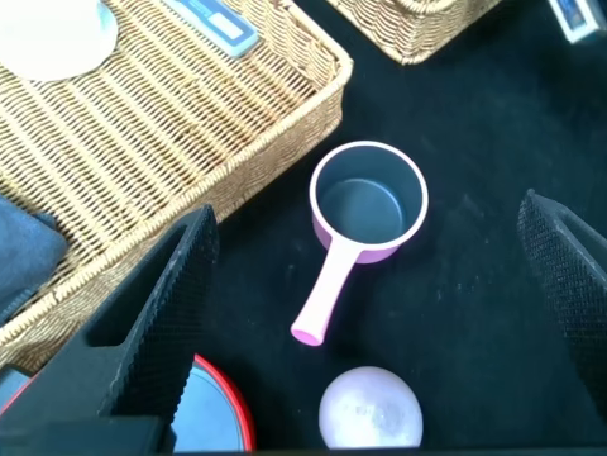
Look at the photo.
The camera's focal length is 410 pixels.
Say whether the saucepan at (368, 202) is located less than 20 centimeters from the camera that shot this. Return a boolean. False
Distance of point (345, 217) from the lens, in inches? The camera is 13.3 inches from point (345, 217).
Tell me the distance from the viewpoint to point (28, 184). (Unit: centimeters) The camera is 34.0 centimeters from point (28, 184).
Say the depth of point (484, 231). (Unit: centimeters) It's roughly 33.9 centimeters from the lens.
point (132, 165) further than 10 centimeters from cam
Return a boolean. True
